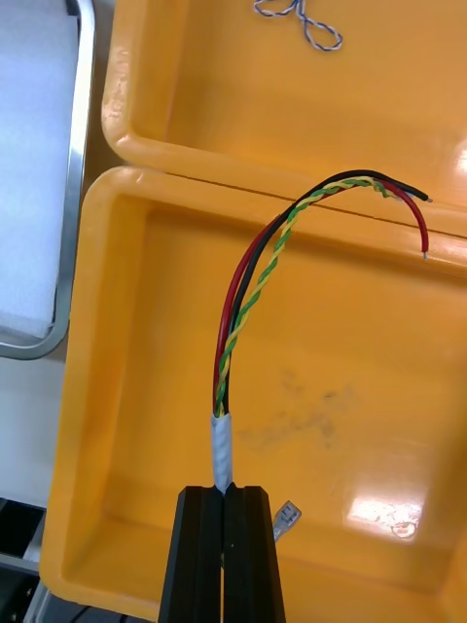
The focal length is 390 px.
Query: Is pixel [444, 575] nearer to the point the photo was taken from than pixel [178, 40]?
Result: no
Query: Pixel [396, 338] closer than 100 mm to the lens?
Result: no
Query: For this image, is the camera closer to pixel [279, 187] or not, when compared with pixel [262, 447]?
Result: yes
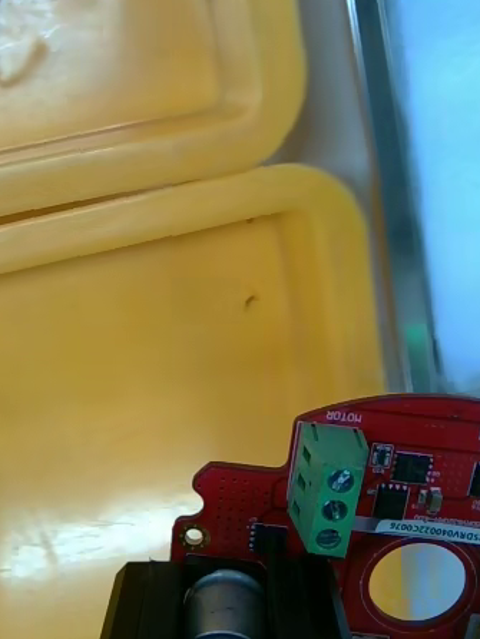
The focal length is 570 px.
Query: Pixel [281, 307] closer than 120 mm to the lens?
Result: no
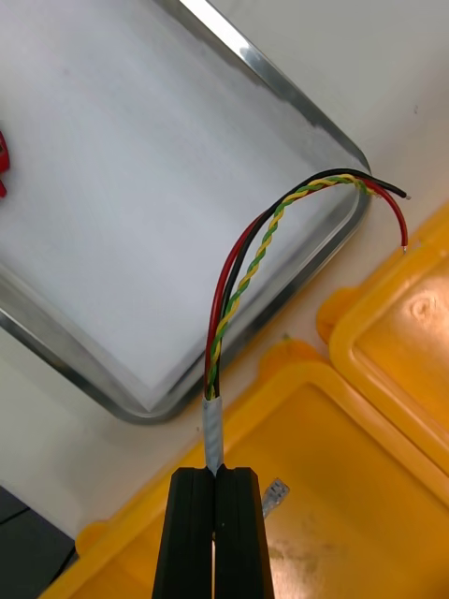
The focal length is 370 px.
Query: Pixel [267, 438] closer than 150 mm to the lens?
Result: no
